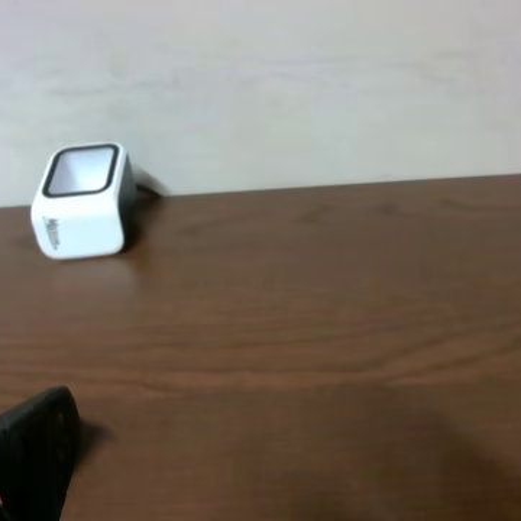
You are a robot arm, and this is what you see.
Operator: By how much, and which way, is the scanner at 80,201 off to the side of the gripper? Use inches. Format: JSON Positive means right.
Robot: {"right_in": -9.0}
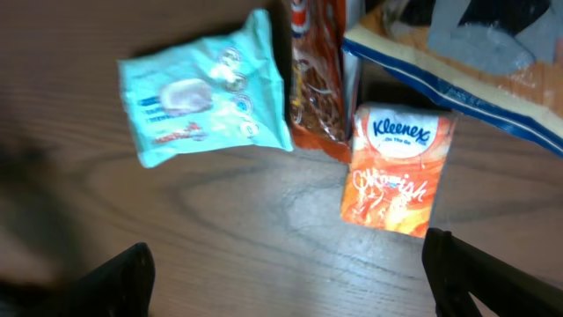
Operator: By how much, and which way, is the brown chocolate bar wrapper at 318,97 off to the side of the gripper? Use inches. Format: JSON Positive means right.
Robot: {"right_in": 0.8}
